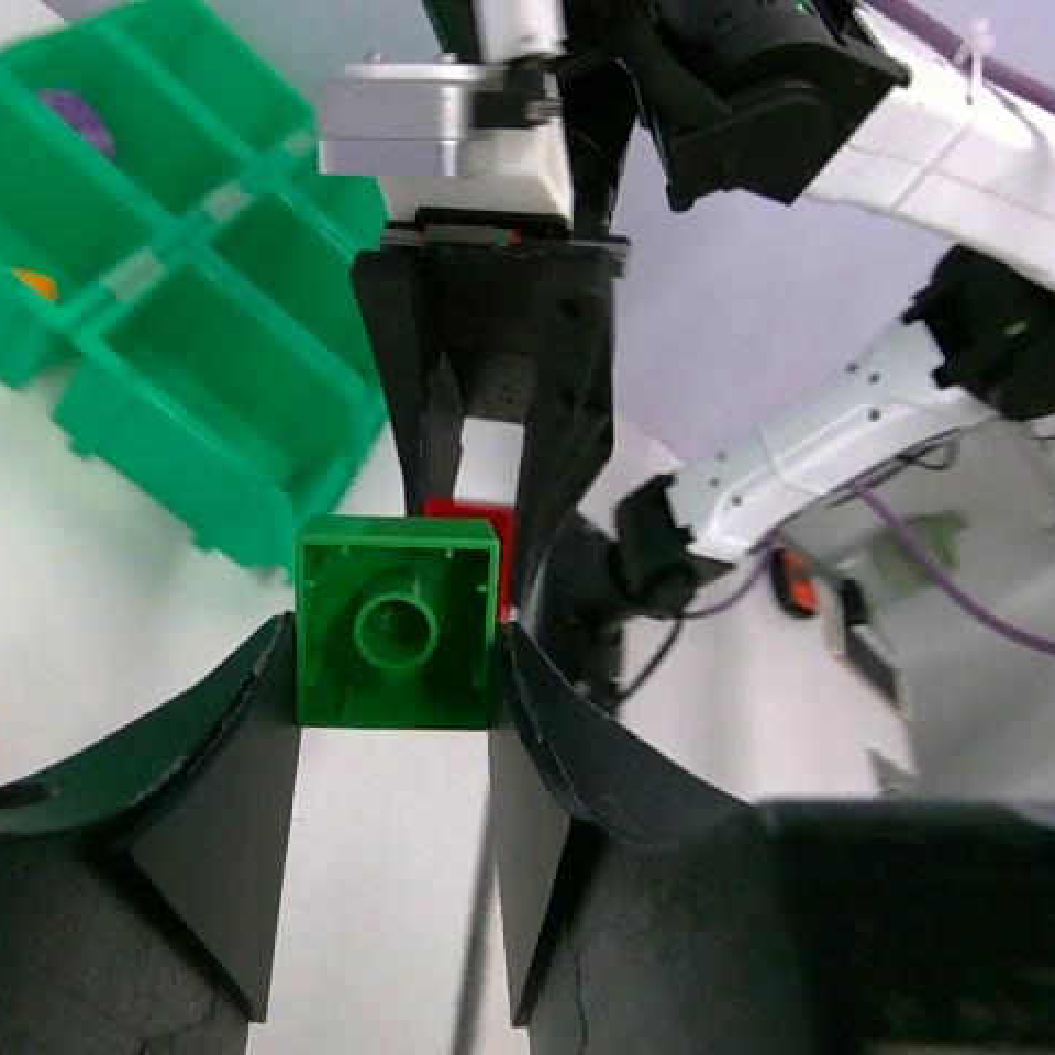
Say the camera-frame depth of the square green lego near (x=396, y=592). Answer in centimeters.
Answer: 13.0cm
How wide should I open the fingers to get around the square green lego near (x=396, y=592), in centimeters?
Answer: 3.1cm
